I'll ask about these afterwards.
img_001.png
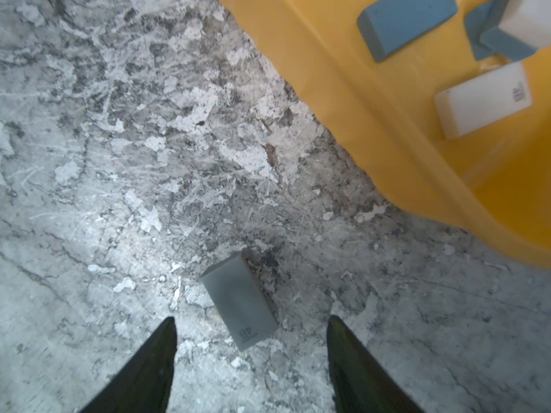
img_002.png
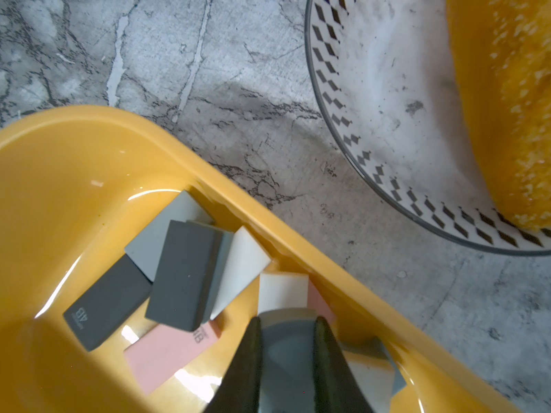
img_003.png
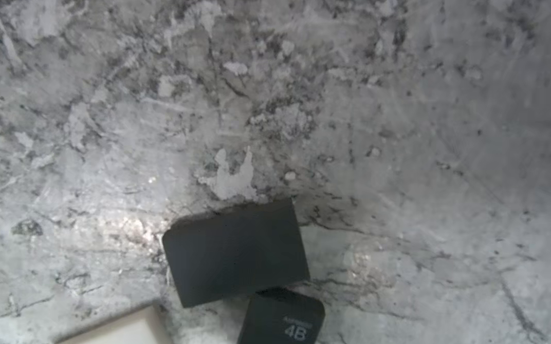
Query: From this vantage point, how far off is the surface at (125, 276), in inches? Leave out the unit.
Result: 4.8
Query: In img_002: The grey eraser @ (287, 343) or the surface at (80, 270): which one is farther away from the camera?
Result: surface at (80, 270)
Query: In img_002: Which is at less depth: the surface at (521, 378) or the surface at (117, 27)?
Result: surface at (521, 378)
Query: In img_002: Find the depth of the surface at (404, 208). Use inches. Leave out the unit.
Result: 4.1
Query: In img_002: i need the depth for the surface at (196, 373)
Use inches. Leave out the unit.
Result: 5.3
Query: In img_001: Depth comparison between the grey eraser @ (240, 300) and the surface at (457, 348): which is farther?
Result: surface at (457, 348)
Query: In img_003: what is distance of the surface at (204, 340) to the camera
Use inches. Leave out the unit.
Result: 5.0
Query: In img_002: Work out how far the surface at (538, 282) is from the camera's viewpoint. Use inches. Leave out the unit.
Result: 5.3
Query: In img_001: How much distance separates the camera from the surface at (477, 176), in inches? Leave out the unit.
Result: 5.7
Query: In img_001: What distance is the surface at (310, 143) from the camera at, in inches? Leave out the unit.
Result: 5.4
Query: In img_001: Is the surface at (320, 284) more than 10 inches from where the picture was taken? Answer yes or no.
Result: no
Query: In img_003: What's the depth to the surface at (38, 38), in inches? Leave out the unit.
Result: 4.3
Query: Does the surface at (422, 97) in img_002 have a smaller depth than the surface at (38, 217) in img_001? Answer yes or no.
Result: no
